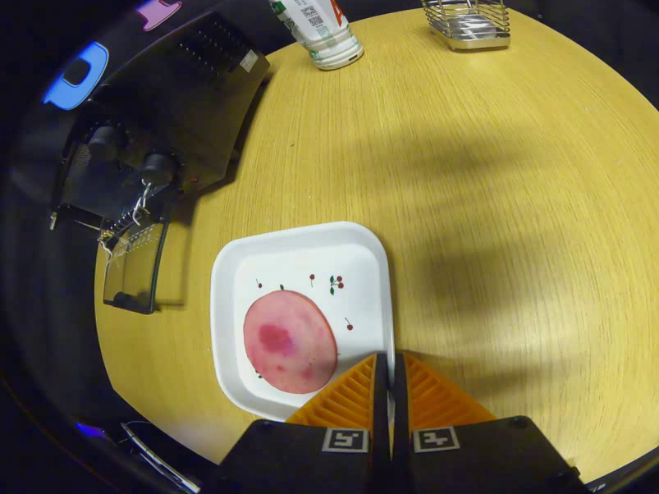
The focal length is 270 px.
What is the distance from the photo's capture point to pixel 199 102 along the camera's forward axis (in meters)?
0.204

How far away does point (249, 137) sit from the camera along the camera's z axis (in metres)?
0.289

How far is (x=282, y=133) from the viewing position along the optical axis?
25.8cm

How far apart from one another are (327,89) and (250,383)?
13.28 inches

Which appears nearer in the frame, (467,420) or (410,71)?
(467,420)

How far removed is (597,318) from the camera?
9.3cm

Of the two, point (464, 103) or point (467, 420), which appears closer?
point (467, 420)

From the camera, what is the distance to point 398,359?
133mm

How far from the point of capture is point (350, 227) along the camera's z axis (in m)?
0.172

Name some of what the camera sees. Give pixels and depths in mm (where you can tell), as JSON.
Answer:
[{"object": "white square plate", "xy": [354, 258], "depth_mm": 180}, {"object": "white bottle", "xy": [313, 19]}, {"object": "black toaster oven", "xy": [186, 107]}, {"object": "round wooden table", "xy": [519, 189], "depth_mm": 136}, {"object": "wire basket", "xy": [465, 16]}]

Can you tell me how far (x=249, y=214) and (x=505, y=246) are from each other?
0.214 metres

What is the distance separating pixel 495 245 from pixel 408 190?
72 mm

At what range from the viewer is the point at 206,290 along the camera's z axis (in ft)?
0.849

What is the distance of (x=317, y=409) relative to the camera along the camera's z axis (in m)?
0.089

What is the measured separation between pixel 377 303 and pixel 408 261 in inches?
1.42

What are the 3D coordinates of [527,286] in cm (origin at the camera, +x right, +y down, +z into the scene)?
(11.2, 2.7, 12.2)

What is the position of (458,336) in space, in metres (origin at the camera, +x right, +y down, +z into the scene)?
(0.073, 0.061, 0.137)

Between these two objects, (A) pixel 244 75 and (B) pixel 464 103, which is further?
(A) pixel 244 75
